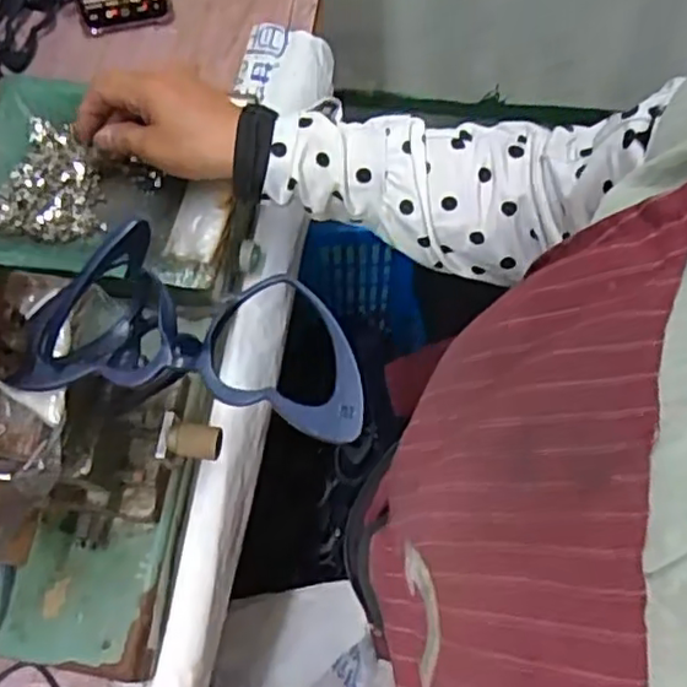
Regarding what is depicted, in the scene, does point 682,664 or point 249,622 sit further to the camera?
point 249,622

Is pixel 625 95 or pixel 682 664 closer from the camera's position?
pixel 682 664

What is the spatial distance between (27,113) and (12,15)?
0.18 meters

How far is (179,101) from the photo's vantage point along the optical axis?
0.42m

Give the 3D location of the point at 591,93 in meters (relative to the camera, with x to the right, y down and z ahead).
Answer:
(0.478, -0.485, 1.413)

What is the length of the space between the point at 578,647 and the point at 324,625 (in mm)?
523

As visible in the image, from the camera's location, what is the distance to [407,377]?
31.16 inches

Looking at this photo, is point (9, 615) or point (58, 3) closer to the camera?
point (9, 615)

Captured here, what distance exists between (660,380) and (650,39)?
125.8cm

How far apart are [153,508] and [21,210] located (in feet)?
0.72

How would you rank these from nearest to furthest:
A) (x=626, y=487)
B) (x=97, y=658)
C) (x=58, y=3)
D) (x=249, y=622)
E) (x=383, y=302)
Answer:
(x=626, y=487)
(x=97, y=658)
(x=58, y=3)
(x=249, y=622)
(x=383, y=302)

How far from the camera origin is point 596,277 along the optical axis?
0.30 meters

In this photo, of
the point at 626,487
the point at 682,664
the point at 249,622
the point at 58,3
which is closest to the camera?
the point at 682,664

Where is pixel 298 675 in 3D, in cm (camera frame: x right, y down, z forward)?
(-4.1, 28.1, 68.5)

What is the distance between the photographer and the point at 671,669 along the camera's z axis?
0.752ft

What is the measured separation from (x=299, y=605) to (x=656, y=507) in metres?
0.57

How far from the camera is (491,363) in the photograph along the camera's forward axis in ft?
1.10

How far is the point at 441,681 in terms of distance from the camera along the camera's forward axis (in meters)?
0.30

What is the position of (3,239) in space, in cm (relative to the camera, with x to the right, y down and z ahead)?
(-22.2, -6.8, 46.4)

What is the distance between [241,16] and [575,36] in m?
0.88

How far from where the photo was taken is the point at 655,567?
0.786ft

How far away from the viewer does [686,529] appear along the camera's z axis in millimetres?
234

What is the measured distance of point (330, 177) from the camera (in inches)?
16.96
